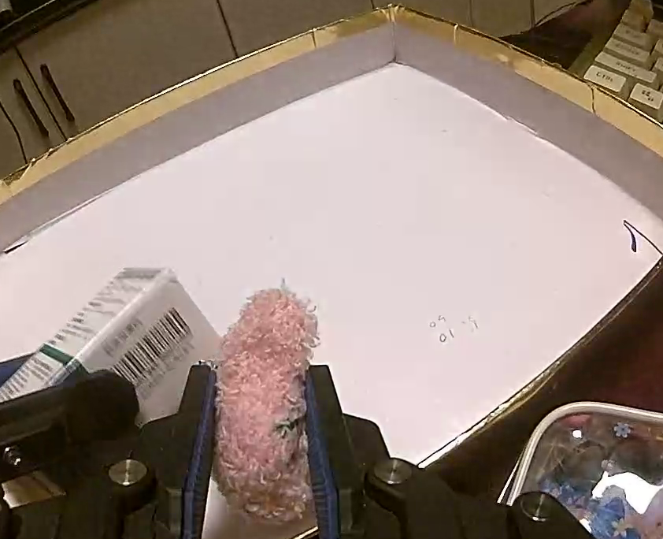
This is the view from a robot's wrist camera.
[request] In this picture, how far from the camera is the pink fluffy toy at <265, 397> in centimeters? Reply in plain English.
[reply] Estimated at 11.2 centimeters.
[request] Which sits further from the lens, the spot at <490, 53> or the cartoon-lidded container at <627, 499>? Reply in plain English.
[reply] The spot at <490, 53>, it's more distant.
[request] What depth does the camera see the spot at <280, 31> at in centimeters? Reply in plain English.
[reply] It's 92.7 centimeters away.
[request] What's the straight distance from the cartoon-lidded container at <627, 499> over to the pink fluffy toy at <265, 397> in centimeters? Reply in plain English.
[reply] Straight line: 9.6 centimeters.
[request] How far does the spot at <339, 274> lie from the point of view of this shot in centimeters? Reply in plain English.
[reply] Depth: 19.4 centimeters.
[request] Can you tell how far the spot at <38, 48> is from the camera in centimeters? Reply in plain English.
[reply] Estimated at 65.1 centimeters.
[request] Am I right that the spot at <251, 431> is closer to the camera than the spot at <278, 184>, or not?
[reply] Yes.
